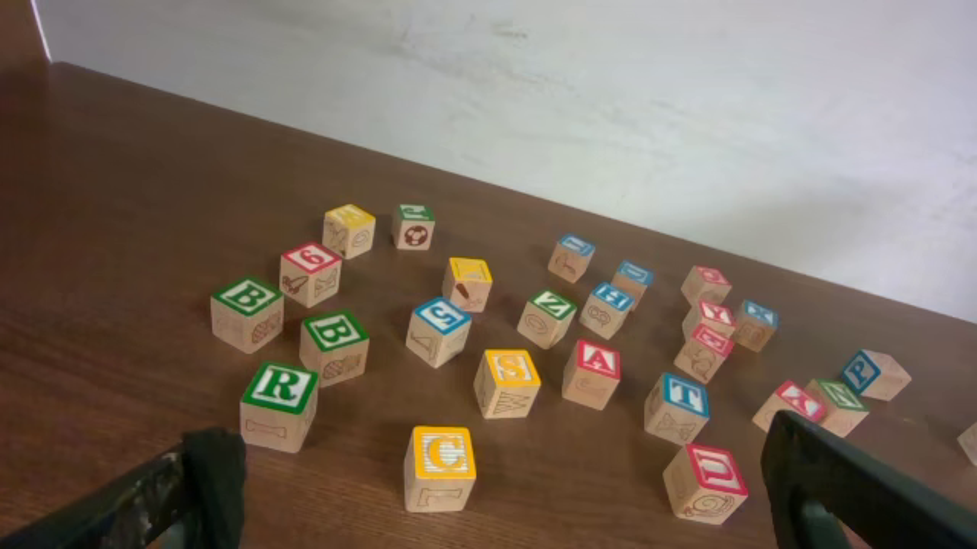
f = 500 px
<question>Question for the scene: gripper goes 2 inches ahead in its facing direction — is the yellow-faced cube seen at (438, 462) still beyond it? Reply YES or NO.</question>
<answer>YES</answer>
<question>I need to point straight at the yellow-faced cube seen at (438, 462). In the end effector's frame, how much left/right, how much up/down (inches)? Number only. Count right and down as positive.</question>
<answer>-0.9, 4.5</answer>
